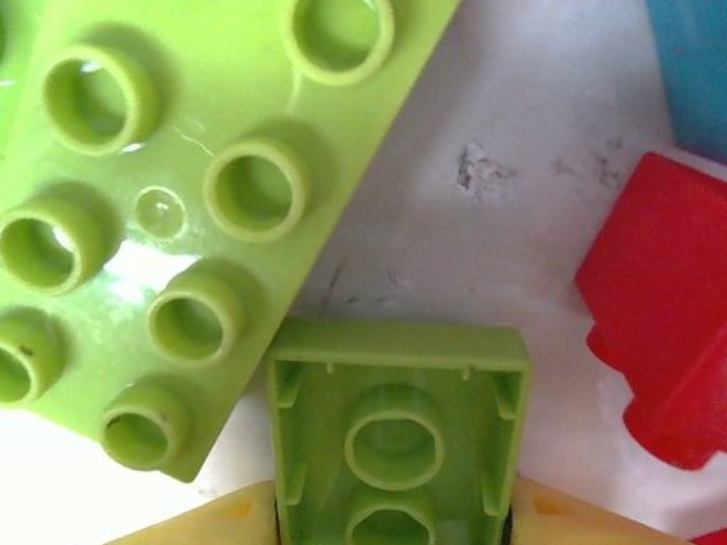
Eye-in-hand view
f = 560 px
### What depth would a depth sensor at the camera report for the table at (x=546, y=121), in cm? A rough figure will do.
7

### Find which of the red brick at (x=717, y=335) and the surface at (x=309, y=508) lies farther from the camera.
surface at (x=309, y=508)

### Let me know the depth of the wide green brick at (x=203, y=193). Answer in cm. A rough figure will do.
5

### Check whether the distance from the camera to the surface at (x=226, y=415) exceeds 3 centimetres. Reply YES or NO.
YES

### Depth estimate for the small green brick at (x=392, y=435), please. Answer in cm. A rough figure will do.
8

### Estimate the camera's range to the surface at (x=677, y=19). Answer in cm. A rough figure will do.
6

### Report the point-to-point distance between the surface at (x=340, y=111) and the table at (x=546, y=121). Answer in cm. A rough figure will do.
3

